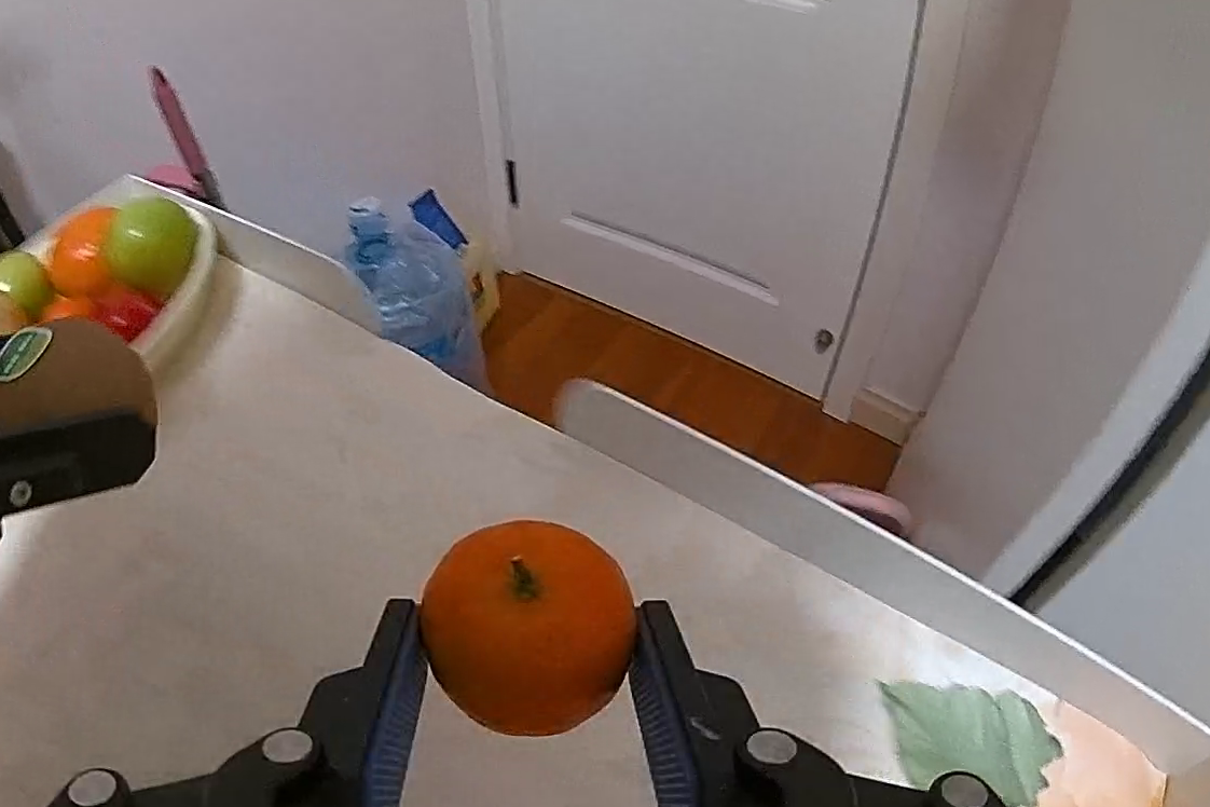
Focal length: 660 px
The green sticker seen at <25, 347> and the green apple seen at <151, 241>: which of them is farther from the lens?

The green apple.

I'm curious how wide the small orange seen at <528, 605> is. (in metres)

0.036 metres.

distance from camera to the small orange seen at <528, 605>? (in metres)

0.104 metres.

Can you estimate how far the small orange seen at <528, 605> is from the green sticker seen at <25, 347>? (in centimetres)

13.6 centimetres.

